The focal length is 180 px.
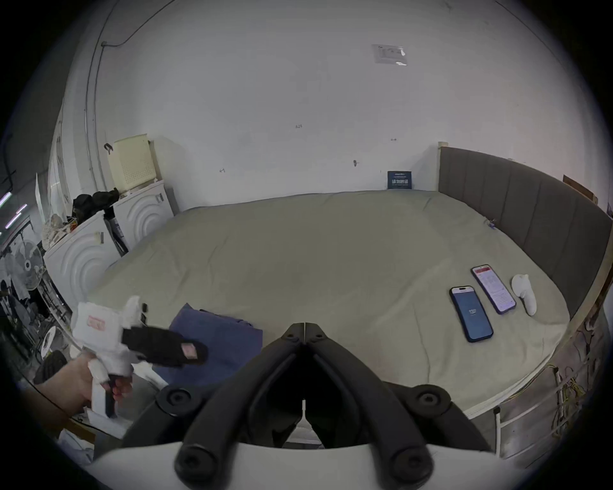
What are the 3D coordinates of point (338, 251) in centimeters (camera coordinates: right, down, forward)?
(9.6, 1.9, 53.9)

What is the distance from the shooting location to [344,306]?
1.203 feet

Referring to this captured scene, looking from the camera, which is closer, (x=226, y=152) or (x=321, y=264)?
(x=321, y=264)

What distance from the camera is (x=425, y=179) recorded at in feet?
3.453

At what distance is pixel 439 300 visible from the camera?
0.325 metres

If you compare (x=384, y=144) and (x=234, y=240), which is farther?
(x=384, y=144)

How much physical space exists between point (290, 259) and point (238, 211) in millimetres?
677

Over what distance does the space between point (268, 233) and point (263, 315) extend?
1.325 ft

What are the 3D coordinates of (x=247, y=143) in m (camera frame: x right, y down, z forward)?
(-0.418, -0.718, 1.105)

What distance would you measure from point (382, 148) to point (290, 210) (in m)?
0.740

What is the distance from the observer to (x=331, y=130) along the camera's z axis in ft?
3.308

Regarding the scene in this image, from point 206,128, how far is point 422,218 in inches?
59.80

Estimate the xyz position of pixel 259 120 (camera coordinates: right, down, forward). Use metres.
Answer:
(-0.319, -0.847, 1.012)

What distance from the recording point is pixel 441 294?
335 mm

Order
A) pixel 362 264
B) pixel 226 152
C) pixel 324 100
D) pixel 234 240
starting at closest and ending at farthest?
pixel 362 264, pixel 234 240, pixel 324 100, pixel 226 152

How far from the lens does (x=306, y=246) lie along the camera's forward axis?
58.6 cm

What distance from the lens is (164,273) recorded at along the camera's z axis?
54.5cm

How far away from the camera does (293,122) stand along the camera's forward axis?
3.297 ft

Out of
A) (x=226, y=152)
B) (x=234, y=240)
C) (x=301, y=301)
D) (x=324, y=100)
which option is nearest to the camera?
(x=301, y=301)

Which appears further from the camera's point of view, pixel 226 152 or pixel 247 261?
pixel 226 152

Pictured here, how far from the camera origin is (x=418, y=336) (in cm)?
27.0

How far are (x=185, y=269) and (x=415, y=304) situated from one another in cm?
70.6

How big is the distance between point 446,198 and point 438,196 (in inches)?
2.58
